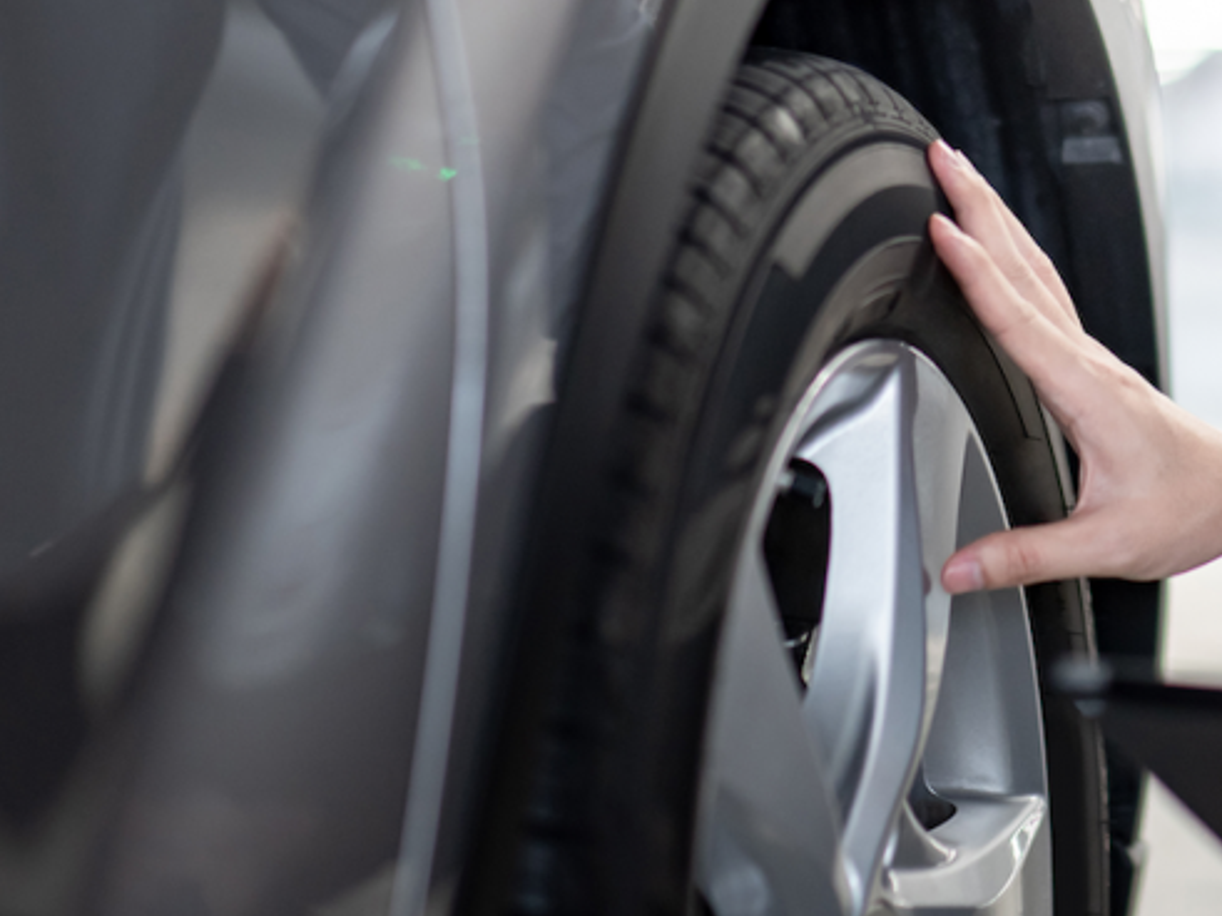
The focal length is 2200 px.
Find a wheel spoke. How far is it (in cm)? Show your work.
Pixel: (869, 606)
Edges: (859, 904), (869, 352)
Span in pixels = √((869 − 859)² + (904 − 352)²) = 552 px
Real span ≈ 21.2 cm
Distance = focal length × real span / span in pixels = 2200 × 21.2 / 552 = 84.5 cm
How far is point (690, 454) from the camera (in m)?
0.705
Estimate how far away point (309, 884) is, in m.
0.642
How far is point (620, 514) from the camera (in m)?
0.691
